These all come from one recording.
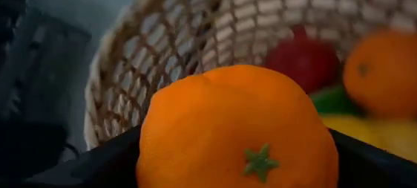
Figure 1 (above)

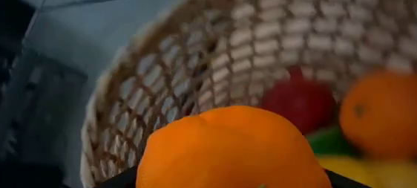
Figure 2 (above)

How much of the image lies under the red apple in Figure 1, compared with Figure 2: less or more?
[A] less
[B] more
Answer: [B]
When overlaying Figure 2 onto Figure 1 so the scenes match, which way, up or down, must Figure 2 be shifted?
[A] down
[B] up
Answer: [B]
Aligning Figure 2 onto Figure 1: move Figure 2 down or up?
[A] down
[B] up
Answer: [B]
